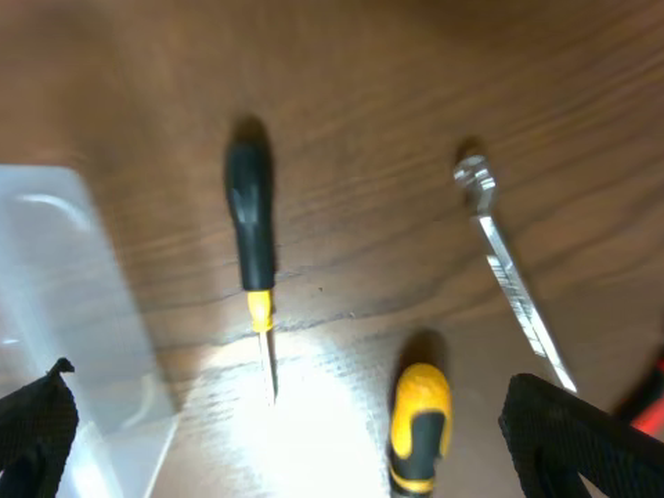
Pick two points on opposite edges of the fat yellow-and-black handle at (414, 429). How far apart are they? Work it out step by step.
Real size: about 2.9 cm
Endpoints: (392, 427), (450, 434)
Size in pixels = sqrt((450 - 392)^2 + (434 - 427)^2) = 58 px
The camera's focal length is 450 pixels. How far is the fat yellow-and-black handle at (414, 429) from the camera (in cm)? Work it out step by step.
Depth = focal length * real size / size in pixels = 450 * 2.9 / 58 = 22.5 cm
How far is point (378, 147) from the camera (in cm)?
22.3
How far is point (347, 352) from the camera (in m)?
0.249
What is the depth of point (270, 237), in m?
0.228
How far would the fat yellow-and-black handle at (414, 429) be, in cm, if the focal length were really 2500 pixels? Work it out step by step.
Depth = focal length * real size / size in pixels = 2500 * 2.9 / 58 = 125.0 cm
